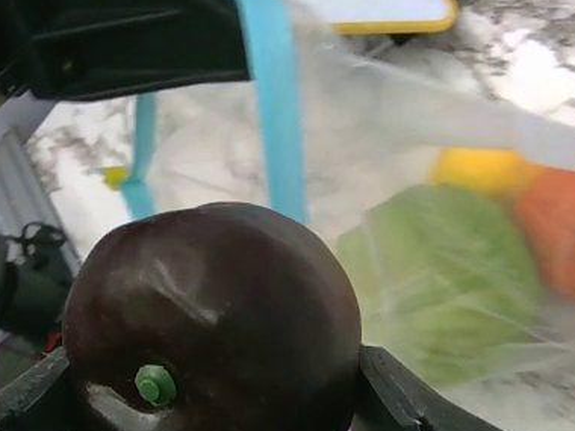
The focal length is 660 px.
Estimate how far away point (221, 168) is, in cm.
55.7
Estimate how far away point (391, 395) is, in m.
0.104
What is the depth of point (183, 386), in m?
0.109
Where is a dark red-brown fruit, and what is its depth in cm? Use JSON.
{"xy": [212, 298], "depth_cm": 10.6}
